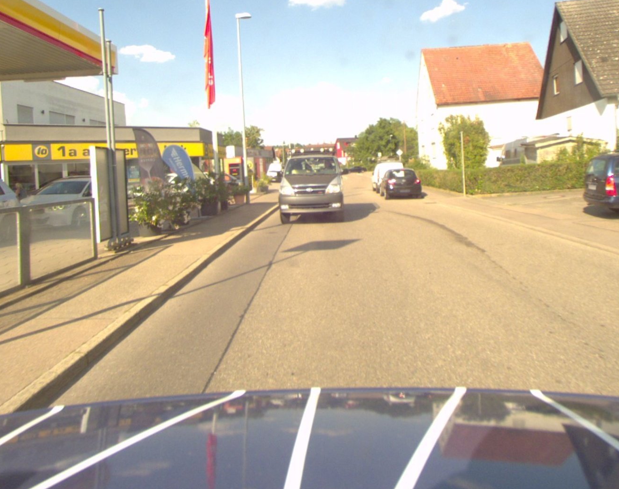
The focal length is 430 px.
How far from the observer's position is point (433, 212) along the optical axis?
14.7 meters

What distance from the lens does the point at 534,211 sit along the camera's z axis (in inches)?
502

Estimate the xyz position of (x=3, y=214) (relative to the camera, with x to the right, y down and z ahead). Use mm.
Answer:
(-6938, -745, 9858)

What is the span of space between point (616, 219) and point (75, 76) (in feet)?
51.0

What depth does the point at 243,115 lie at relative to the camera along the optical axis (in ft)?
59.1

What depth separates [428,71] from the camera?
39.4 metres

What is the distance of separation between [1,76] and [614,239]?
53.3ft

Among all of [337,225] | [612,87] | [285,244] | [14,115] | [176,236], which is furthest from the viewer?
[14,115]

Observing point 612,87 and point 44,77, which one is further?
point 612,87

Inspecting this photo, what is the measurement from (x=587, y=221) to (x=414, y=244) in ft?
15.4

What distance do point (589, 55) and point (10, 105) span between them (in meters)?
27.8

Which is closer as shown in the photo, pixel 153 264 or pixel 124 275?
pixel 124 275

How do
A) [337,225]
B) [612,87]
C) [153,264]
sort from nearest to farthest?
[153,264]
[337,225]
[612,87]

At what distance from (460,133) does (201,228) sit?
586 inches

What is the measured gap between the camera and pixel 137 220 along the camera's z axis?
29.5 feet

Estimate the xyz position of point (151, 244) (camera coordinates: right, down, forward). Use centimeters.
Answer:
(-335, -7, 932)

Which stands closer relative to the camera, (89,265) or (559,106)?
(89,265)

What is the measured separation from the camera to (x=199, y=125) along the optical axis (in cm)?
2509

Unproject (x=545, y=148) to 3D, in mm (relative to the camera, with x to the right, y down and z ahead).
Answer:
(10700, -4370, 18737)

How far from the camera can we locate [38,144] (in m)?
19.8

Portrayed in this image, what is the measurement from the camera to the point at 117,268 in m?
7.33

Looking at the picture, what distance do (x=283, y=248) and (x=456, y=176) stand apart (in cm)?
1339

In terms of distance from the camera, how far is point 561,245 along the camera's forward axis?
826 cm
